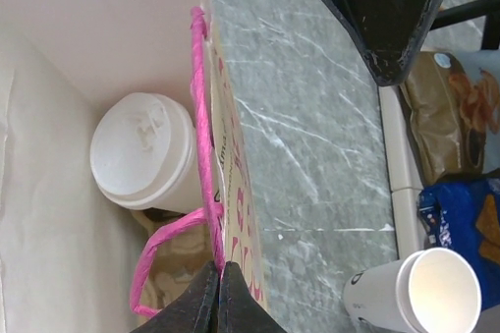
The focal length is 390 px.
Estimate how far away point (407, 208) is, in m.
0.504
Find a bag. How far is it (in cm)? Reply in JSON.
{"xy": [488, 220], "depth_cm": 50.1}
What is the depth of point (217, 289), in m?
0.115
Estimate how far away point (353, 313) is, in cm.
45.7
